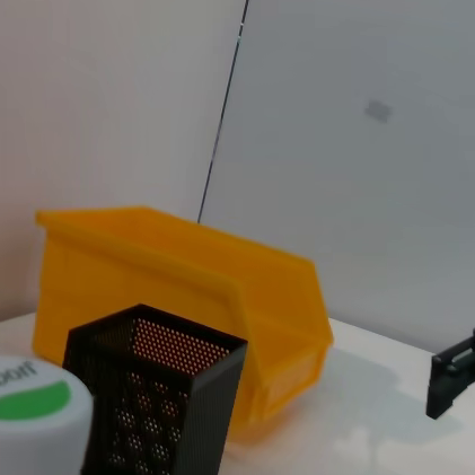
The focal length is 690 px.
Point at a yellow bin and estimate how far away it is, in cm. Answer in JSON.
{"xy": [113, 260], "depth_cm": 50.4}
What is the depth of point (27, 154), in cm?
60.9
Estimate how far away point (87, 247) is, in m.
0.513
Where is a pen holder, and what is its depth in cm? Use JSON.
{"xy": [160, 372], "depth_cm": 32.1}
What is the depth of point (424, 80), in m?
0.804
